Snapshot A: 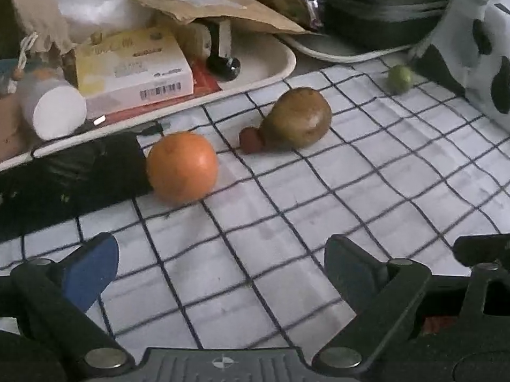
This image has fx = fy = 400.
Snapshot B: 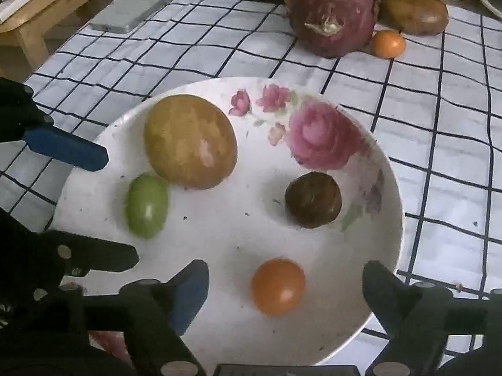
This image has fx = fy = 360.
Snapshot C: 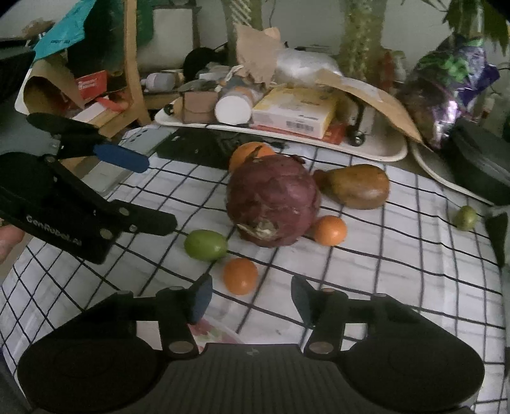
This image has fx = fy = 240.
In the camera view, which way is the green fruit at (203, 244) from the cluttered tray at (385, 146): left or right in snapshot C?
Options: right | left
left

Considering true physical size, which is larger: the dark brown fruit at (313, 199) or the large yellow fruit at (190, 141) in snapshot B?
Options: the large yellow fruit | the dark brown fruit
the large yellow fruit

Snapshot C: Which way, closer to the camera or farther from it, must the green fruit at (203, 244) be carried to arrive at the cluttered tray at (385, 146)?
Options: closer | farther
farther

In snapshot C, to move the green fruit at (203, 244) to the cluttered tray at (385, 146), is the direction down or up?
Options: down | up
up

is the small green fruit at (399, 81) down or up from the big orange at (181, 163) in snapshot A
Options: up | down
up

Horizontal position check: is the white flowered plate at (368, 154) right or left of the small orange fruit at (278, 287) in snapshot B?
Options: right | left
right

